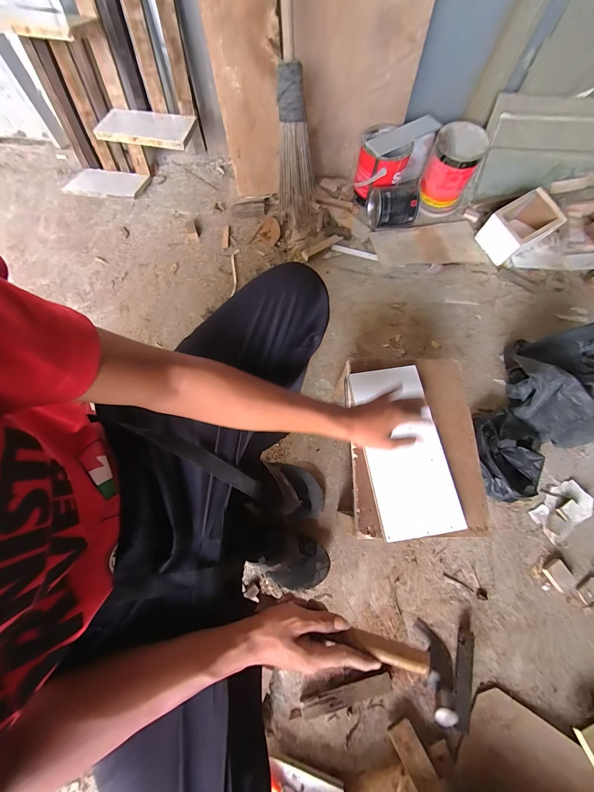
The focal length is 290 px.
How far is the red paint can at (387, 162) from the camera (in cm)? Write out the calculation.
Edges: (388, 124), (363, 199)
Real span: about 24.4 cm
Span in the image = sqrt((388 - 363)^2 + (199 - 124)^2) = 79 px
Depth = focal length * real span / span in the image = 290 * 24.4 / 79 = 89.6 cm
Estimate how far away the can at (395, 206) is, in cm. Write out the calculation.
Edges: (365, 206), (419, 206)
Real span: about 16.2 cm
Span in the image = 419 - 365 = 54 px
Depth = focal length * real span / span in the image = 290 * 16.2 / 54 = 87.0 cm
